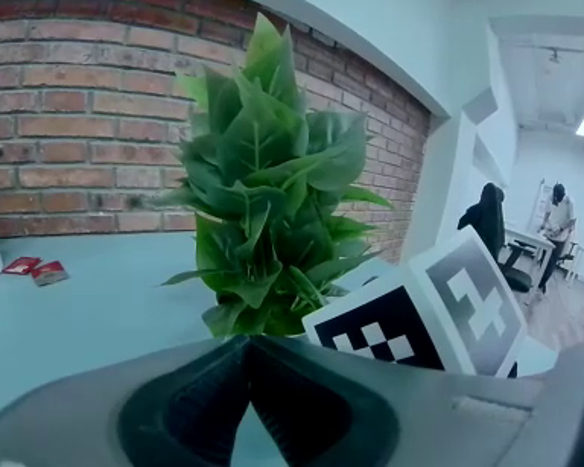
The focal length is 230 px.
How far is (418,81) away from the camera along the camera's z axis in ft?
2.781

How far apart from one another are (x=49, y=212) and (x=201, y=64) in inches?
20.46

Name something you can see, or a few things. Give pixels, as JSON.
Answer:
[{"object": "plant", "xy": [265, 198]}]

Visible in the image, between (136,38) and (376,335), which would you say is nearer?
(376,335)

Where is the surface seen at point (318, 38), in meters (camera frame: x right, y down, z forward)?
(0.117, -0.645, 0.637)

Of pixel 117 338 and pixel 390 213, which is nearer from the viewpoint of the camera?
pixel 117 338

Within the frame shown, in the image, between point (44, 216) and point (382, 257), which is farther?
point (382, 257)

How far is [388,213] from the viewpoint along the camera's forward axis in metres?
1.227

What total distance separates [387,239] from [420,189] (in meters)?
0.403

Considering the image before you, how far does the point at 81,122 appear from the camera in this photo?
0.337 meters

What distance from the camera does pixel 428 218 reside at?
53.43 inches

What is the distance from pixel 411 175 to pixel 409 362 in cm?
141.1

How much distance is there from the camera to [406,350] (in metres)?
0.082

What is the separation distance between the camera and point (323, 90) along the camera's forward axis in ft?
2.347

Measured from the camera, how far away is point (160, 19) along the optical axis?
35.6 cm

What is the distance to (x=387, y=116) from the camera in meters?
0.976

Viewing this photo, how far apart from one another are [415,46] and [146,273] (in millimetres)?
1249

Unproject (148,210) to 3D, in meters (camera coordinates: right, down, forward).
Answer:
(-0.355, -0.057, 0.497)
